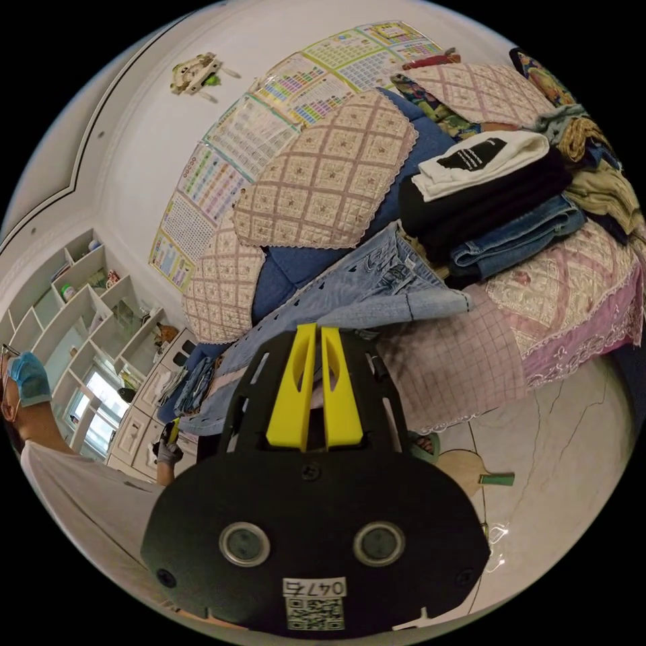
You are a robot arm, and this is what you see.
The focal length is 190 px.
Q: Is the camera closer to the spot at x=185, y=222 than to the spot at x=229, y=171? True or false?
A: False.
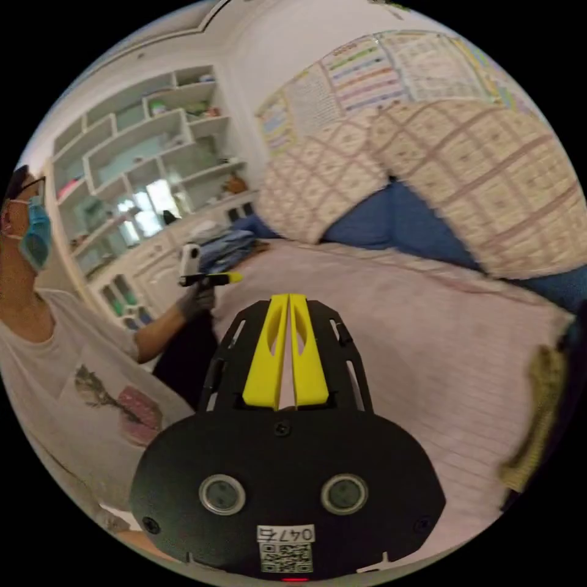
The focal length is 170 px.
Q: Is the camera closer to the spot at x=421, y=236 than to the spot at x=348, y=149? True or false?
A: True.
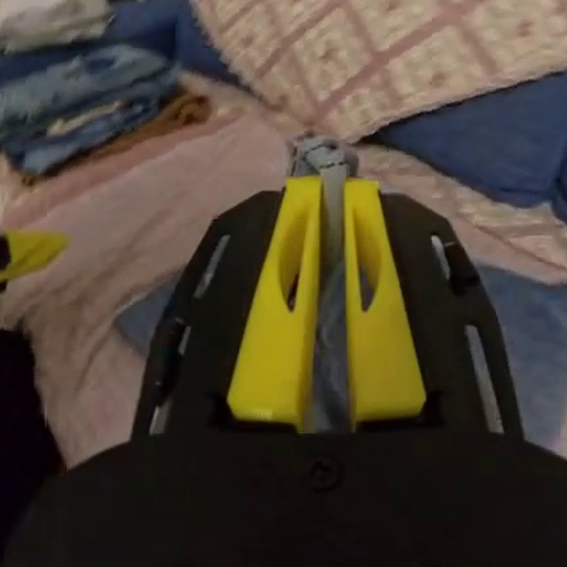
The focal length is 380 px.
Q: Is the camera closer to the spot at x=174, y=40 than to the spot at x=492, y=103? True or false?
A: False.
